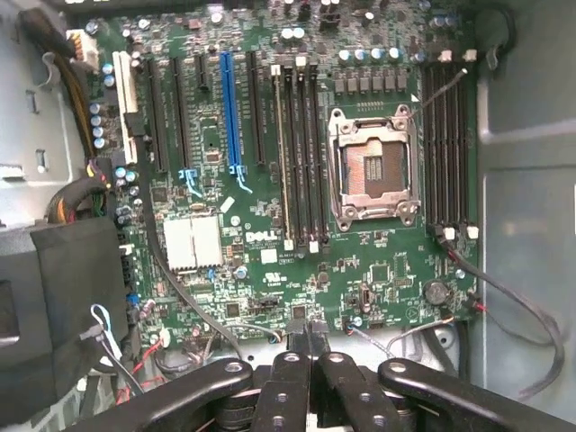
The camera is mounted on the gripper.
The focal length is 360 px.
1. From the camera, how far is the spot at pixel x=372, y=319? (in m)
roughly 0.319 meters
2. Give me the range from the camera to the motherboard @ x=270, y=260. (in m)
roughly 0.309 meters
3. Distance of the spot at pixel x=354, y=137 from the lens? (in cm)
roughly 29.3 centimeters
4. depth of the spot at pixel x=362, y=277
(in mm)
roughly 314 millimeters
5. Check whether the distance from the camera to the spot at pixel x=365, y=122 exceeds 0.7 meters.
no
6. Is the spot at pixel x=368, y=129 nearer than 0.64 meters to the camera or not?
yes
